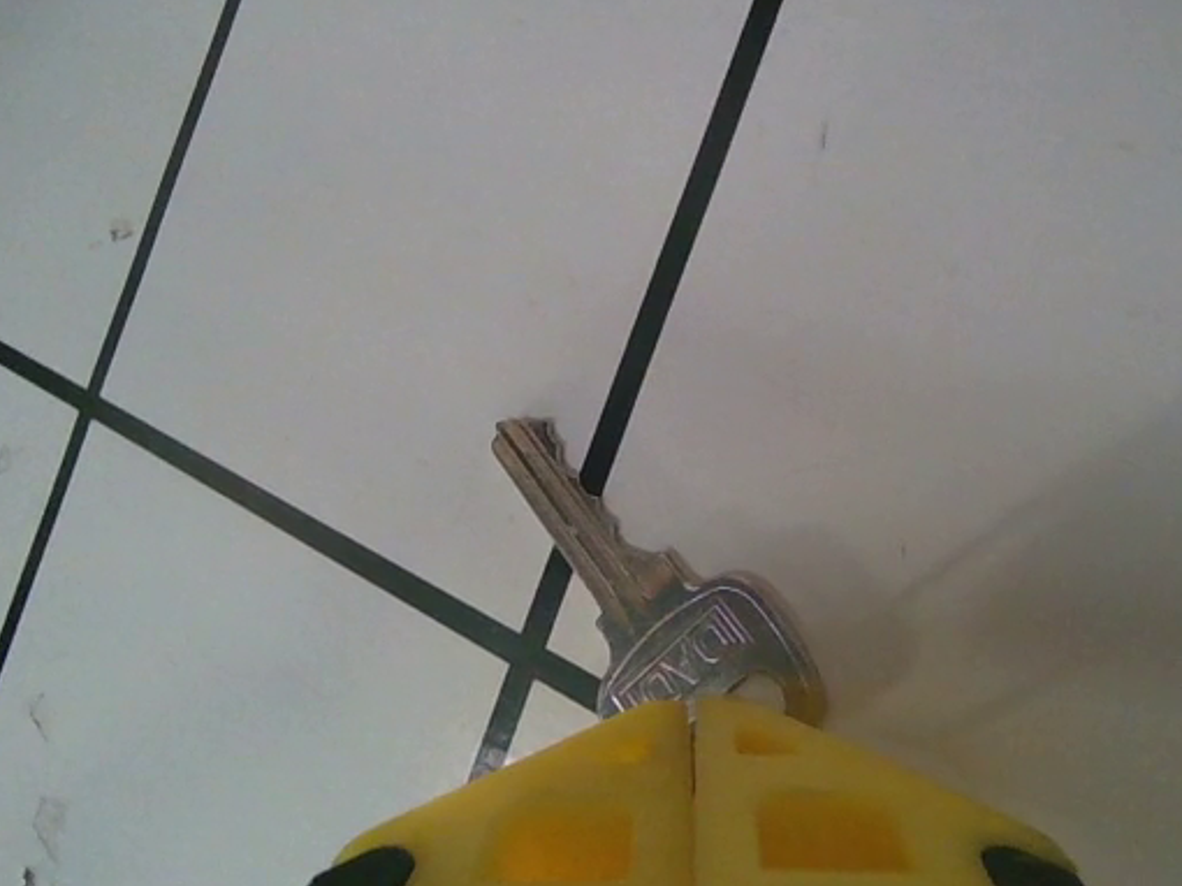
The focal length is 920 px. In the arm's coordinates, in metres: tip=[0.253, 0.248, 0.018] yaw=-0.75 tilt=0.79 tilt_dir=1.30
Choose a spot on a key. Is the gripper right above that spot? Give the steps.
Key: pixel (629, 571)
Where the gripper would land: (726, 740)
Offset right in the picture ≈ -0.011 m
Offset up in the picture ≈ 0.019 m
Picture right, in the arm's axes = (cos(yaw), sin(yaw)) = (cos(-0.75), sin(-0.75)) = (0.732, -0.682)
Picture up, in the arm's axes = (-sin(yaw), cos(yaw)) = (0.682, 0.732)
Move = offset right · picture right + offset up · picture up = -0.011 · (0.732, -0.682) + 0.019 · (0.682, 0.732) = (0.005, 0.021) m
New position = tip + move = (0.253, 0.248) + (0.005, 0.021) = (0.258, 0.269) m
Length of the move = √(0.005² + 0.021²) = 0.022 m
Lined up (within 0.02 m)? 0.022 ≥ 0.02, so no
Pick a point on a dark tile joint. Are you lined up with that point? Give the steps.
Dark tile joint: pixel (682, 244)
Where the gripper would land: (726, 740)
Offset right in the picture ≈ -0.003 m
Offset up in the picture ≈ 0.057 m
Picture right, in the arm's axes = (cos(yaw), sin(yaw)) = (cos(-0.75), sin(-0.75)) = (0.732, -0.682)
Picture up, in the arm's axes = (-sin(yaw), cos(yaw)) = (0.682, 0.732)
Move = offset right · picture right + offset up · picture up = -0.003 · (0.732, -0.682) + 0.057 · (0.682, 0.732) = (0.037, 0.044) m
New position = tip + move = (0.253, 0.248) + (0.037, 0.044) = (0.290, 0.292) m
Length of the move = √(0.037² + 0.044²) = 0.057 m
Lined up (within 0.02 m)? 0.057 ≥ 0.02, so no
